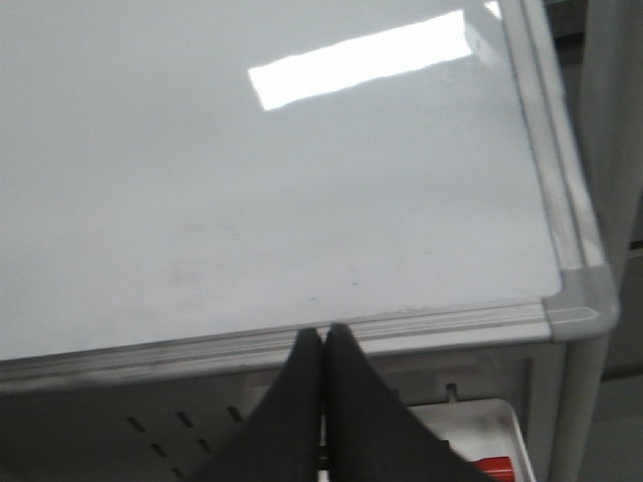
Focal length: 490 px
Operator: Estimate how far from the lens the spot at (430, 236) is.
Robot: 24.1 centimetres
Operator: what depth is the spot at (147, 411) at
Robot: 35.7 centimetres
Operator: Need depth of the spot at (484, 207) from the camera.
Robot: 23.9 centimetres
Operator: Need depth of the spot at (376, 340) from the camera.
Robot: 23.6 centimetres
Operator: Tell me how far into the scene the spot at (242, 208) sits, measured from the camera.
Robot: 25.7 centimetres
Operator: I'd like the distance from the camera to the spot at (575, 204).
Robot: 22.8 centimetres
